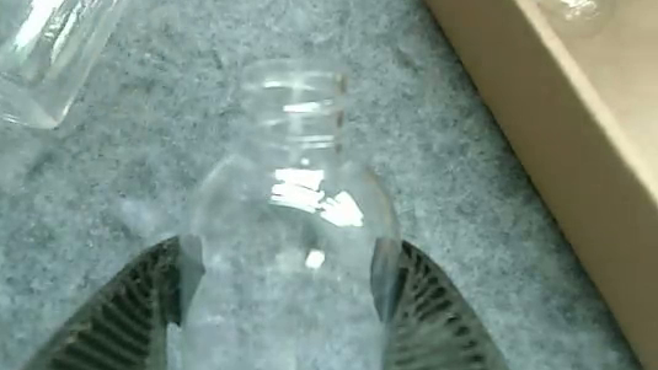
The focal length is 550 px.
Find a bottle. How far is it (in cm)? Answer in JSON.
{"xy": [292, 236], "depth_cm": 10.8}
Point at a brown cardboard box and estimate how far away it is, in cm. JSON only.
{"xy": [573, 102], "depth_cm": 14.6}
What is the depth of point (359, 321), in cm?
11.1
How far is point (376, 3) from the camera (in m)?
0.203
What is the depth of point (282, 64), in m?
0.190
